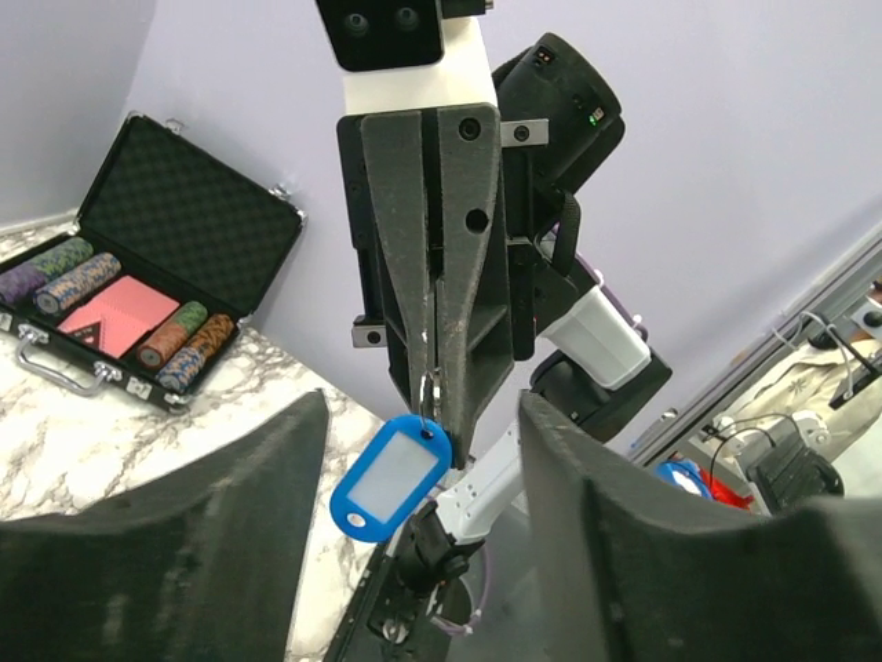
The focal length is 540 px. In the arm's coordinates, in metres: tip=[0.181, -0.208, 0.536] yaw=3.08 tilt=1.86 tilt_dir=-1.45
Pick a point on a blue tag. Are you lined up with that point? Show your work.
Blue tag: pixel (408, 455)
Going straight down, the gripper lands at: (409, 422)
Error right in the image ≈ 0.003 m
Error up in the image ≈ -0.006 m
Image right, in the arm's axes = (cos(yaw), sin(yaw)) = (cos(3.08), sin(3.08)) = (-0.998, 0.062)
Image up, in the arm's axes = (-sin(yaw), cos(yaw)) = (-0.062, -0.998)
Move = error right × image right + error up × image up = 0.003 × (-0.998, 0.062) + (-0.006) × (-0.062, -0.998) = (-0.003, 0.006) m
Goal = tip + move = (0.181, -0.208) + (-0.003, 0.006) = (0.178, -0.202) m
Length of the move = √((-0.003)² + 0.006²) = 0.007 m
Lined up (within 0.02 m)? 0.007 < 0.02, so yes
